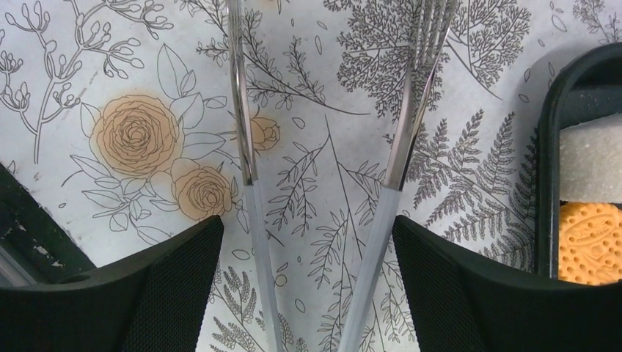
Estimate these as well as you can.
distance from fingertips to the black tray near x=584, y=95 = 16 centimeters
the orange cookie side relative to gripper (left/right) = Right
